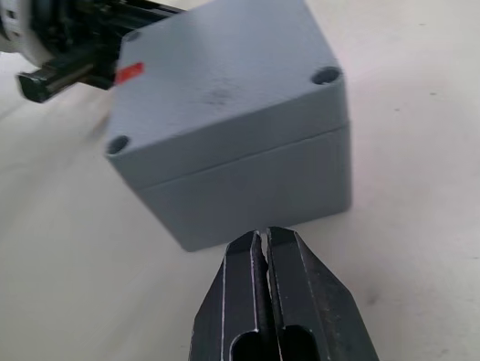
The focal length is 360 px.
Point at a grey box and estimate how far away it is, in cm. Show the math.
Position in the image: (230, 141)
Edges: (107, 150), (344, 89)
Size in the image = √((344 − 107)² + (150 − 89)²) = 245 px
True size ≈ 6.5 cm
Depth = focal length × true size ÷ size in the image = 360 × 6.5 ÷ 245 = 9.6 cm
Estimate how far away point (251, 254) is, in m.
0.087
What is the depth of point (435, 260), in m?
0.111
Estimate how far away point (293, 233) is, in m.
0.090
